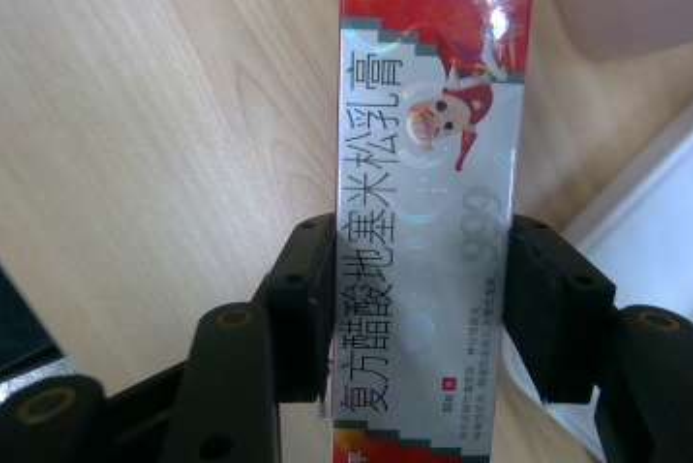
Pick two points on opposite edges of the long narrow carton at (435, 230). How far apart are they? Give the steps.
True size ≈ 3.7 cm
Opposite edges: (338, 228), (506, 232)
Apparent size = √((506 - 338)² + (232 - 228)²) = 168 px
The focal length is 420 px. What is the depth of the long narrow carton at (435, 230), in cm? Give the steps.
Depth = focal length · true size / apparent size = 420 · 3.7 / 168 = 9.2 cm
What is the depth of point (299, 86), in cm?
16.7
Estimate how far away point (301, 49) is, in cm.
16.5
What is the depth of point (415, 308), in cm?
9.3
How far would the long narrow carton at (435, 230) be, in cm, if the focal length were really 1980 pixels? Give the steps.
Depth = focal length · true size / apparent size = 1980 · 3.7 / 168 = 43.6 cm
